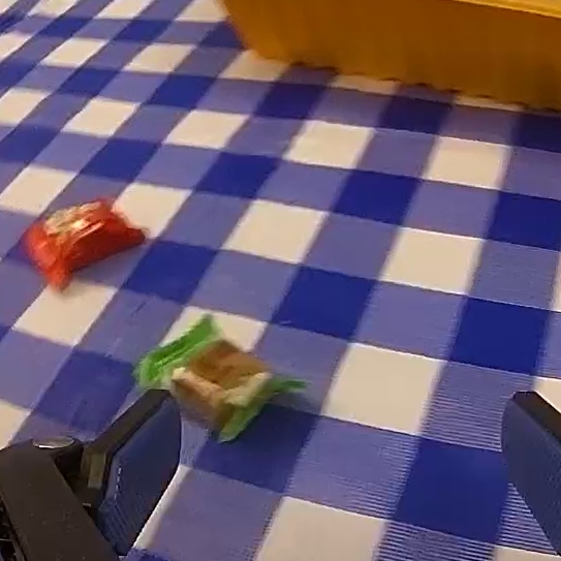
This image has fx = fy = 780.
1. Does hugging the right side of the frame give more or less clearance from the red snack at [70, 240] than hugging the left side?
More
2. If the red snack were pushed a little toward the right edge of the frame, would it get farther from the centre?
No
